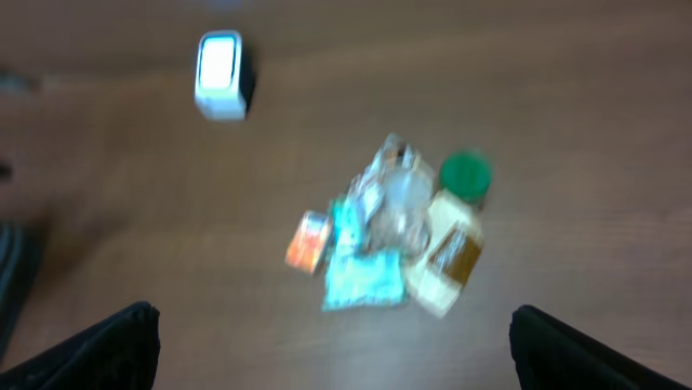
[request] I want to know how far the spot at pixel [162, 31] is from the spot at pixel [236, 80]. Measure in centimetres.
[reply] They're about 22.1 cm apart.
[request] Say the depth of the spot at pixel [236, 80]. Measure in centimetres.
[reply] About 63.1 cm.
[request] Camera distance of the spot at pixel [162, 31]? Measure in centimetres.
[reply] The camera is 70.1 cm from the spot at pixel [162, 31].
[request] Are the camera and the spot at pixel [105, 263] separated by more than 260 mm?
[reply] yes
